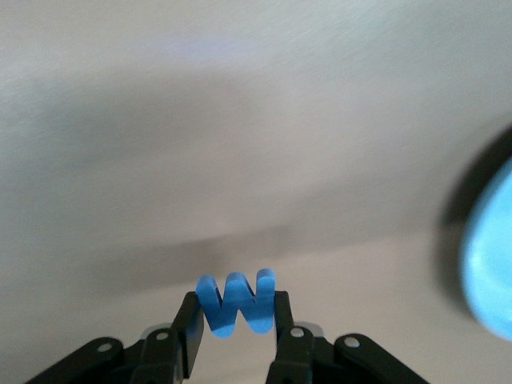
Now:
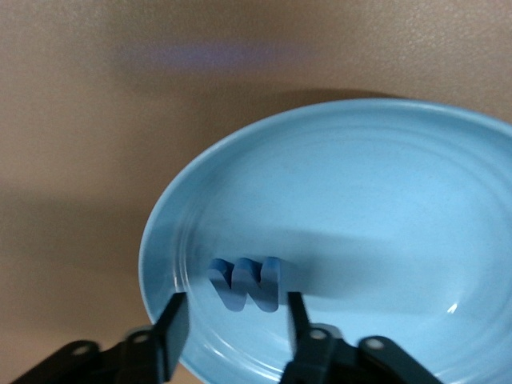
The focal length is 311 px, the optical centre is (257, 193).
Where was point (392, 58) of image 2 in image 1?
out of view
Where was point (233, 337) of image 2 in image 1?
[491, 296]
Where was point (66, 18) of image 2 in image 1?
[395, 113]
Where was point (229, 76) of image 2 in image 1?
[491, 116]
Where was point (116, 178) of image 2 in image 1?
[411, 207]
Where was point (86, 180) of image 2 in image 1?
[388, 217]
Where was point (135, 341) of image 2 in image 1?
on the gripper
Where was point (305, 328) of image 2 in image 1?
on the gripper
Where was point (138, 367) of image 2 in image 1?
on the gripper
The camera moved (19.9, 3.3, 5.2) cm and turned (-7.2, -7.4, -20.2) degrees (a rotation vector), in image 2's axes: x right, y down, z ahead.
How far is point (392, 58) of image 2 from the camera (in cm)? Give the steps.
Match in image 1: out of view, so can't triangulate
Depth ≈ 11.0 cm
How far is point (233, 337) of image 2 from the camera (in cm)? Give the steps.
Match in image 1: (491, 296)
Lens distortion: small
Corrected for the turn = (491, 296) rotated by (7.2, 7.4, 20.2) degrees = (497, 347)
Disparity in x = 497 - 233 = 264 px
Pixels from centre = 497 - 257 = 240 px
Depth = (focal length × move right - pixels from centre × move ahead) / disparity = (311 × 19.9 - 240 × 5.2) / 264 = (6188.9 - 1248) / 264 = 4940.9 / 264 = 18.7 cm
